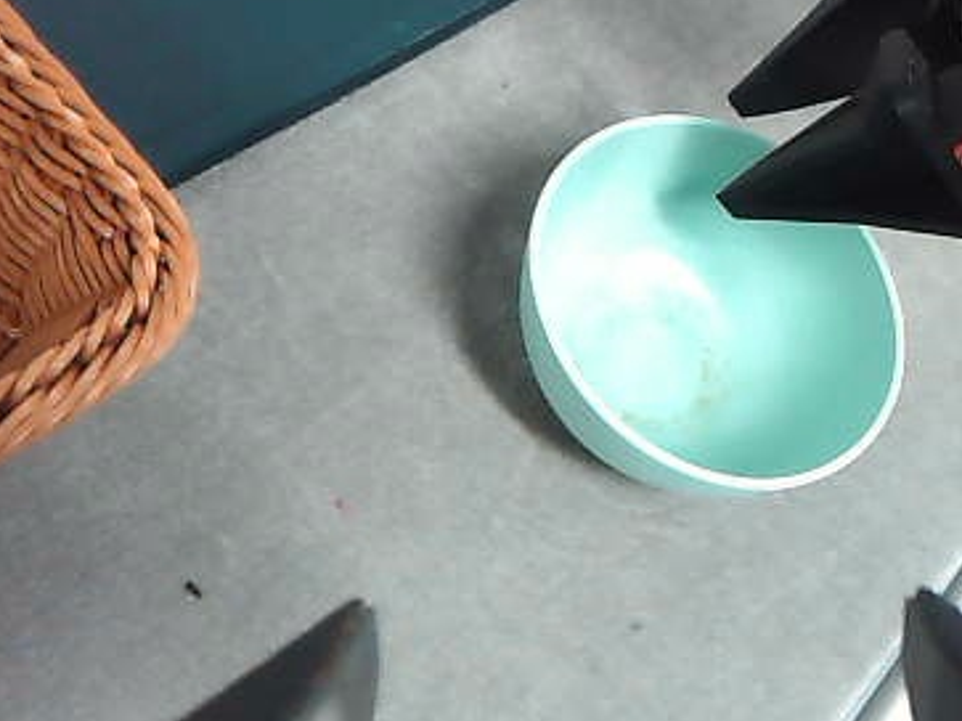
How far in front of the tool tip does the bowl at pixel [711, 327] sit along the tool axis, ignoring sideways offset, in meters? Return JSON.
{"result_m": 0.278}

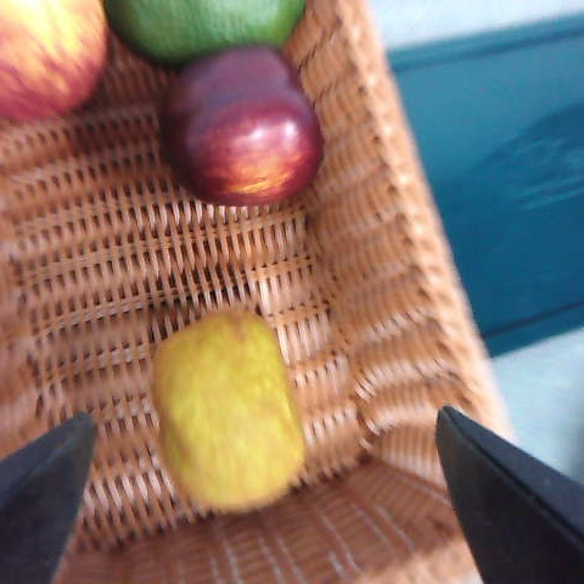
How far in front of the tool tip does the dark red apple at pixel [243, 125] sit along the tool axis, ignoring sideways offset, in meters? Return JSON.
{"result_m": 0.106}

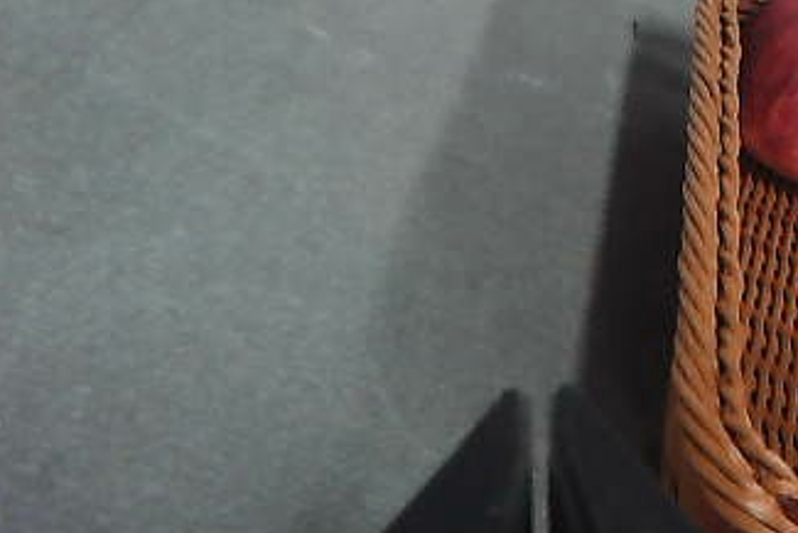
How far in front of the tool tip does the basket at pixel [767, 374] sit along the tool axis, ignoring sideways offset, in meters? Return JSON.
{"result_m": 0.181}

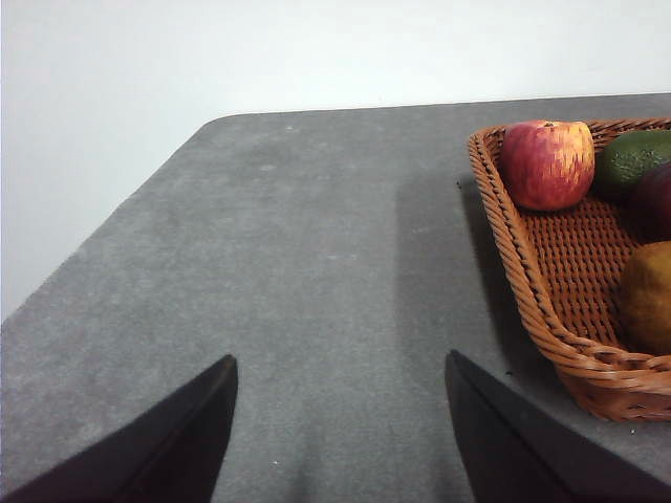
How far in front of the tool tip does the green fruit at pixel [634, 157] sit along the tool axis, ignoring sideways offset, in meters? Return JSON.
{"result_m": 0.260}

